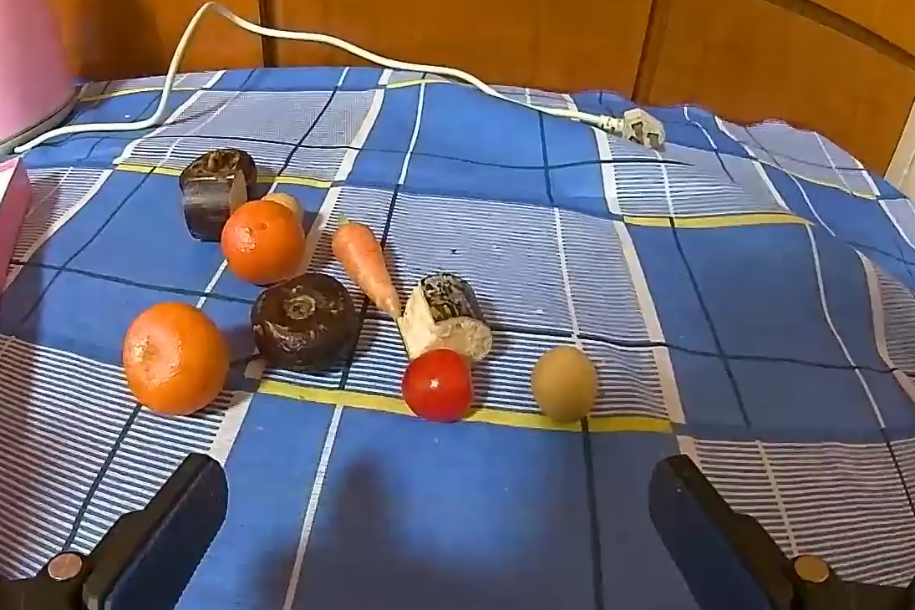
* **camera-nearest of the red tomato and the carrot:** the red tomato
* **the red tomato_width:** 24 millimetres
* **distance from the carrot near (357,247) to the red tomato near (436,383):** 91 millimetres
